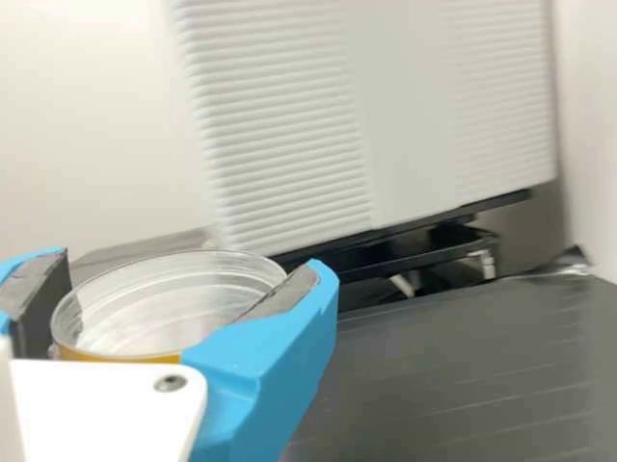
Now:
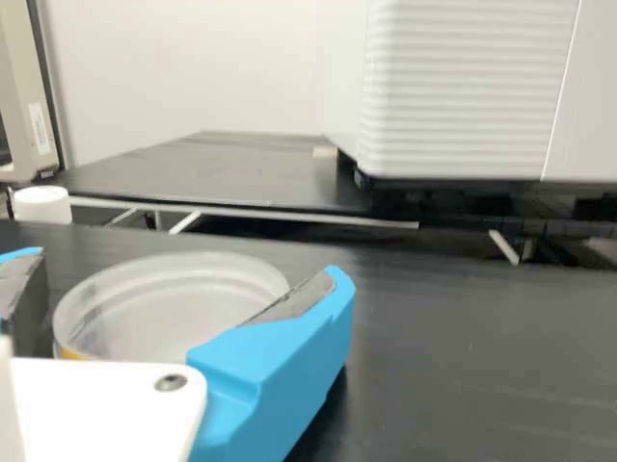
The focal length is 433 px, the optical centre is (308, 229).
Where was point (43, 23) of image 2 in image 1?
out of view
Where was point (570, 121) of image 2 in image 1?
[380, 179]
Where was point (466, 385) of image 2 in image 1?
[316, 434]
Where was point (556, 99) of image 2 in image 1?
[364, 165]
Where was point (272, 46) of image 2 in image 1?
[143, 157]
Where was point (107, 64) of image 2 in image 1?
out of view
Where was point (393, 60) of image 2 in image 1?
[223, 165]
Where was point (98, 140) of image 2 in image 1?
out of view
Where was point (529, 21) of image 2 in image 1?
[322, 113]
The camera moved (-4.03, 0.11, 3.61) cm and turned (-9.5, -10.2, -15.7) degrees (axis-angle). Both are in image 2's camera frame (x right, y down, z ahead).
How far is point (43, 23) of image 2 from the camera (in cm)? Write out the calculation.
Match in image 1: out of view, so can't triangulate
Depth by eye ≈ 99.3 cm
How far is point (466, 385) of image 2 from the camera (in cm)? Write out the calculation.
Match in image 1: (316, 434)
Lens distortion: small
Corrected for the turn = (316, 434) rotated by (9.5, 10.2, 15.7) degrees = (347, 359)
Parallax in x = 347 − 466 = -119 px
Pixels from centre = 347 − 308 = 39 px
Depth = (focal length × move right − pixels from centre × move ahead) ÷ parallax = (433 × (-4.03) − 39 × 3.61) ÷ (-119) = (-1744.99 − 140.79) ÷ (-119) = -1885.78 ÷ (-119) = 15.8 cm
